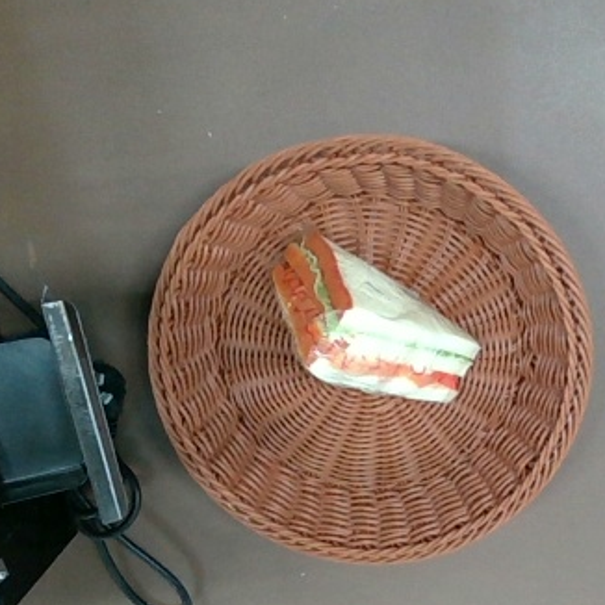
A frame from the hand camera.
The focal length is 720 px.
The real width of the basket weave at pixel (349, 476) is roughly 29 centimetres.
